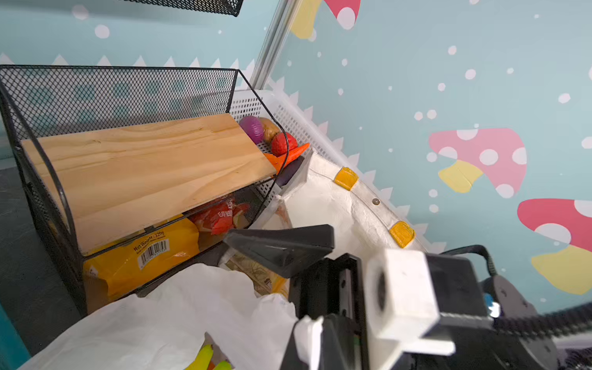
**Question:** What is the depth value of pixel (x=314, y=2), in cm? Reply in plain English.
**Answer:** The estimated depth of pixel (x=314, y=2) from the camera is 63.8 cm.

**Question:** what is distance of pixel (x=247, y=173) to the camera
Report lengths in cm. Reply in plain English.
**Answer:** In this image, the depth of pixel (x=247, y=173) is roughly 44.1 cm.

**Question:** How far does pixel (x=82, y=61) lie from the point of view of this shot, in cm? Reply in plain English.
**Answer:** From where the picture was taken, pixel (x=82, y=61) is about 45.5 cm away.

**Question:** Estimate depth: pixel (x=523, y=191). Report lengths in cm. Reply in plain English.
**Answer:** The photo places pixel (x=523, y=191) at a depth of 50.2 cm.

**Question:** Does pixel (x=324, y=241) lie farther from the camera than pixel (x=237, y=171)? Yes or no?
**Answer:** No

**Question:** Give the depth of pixel (x=147, y=183) relative to the camera. Report lengths in cm. Reply in plain English.
**Answer:** The depth of pixel (x=147, y=183) is 34.9 cm.

